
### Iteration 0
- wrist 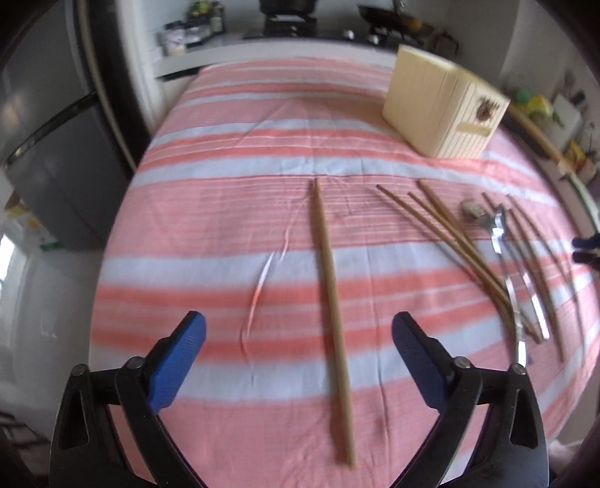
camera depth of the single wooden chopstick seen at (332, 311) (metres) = 0.151

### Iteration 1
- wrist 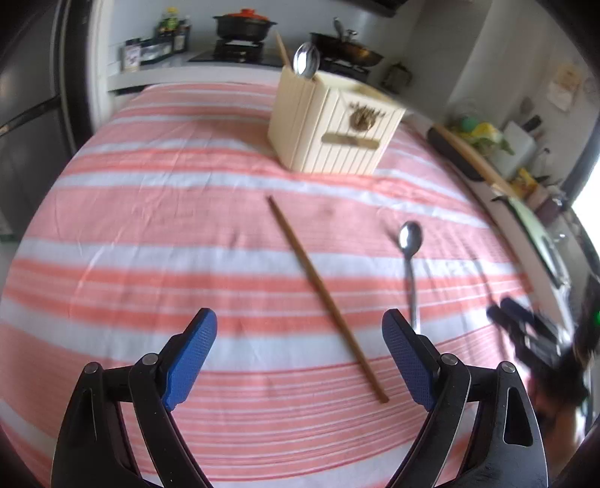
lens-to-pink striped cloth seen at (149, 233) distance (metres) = 0.186
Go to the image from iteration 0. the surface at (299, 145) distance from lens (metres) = 0.239
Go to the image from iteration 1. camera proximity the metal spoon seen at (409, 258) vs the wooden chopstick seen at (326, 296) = wooden chopstick
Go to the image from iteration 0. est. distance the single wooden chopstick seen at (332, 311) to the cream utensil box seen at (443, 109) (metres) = 0.255
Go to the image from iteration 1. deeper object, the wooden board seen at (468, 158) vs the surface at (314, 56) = wooden board seen at (468, 158)
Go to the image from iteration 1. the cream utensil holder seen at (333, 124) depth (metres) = 0.249
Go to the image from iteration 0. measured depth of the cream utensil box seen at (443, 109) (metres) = 0.195
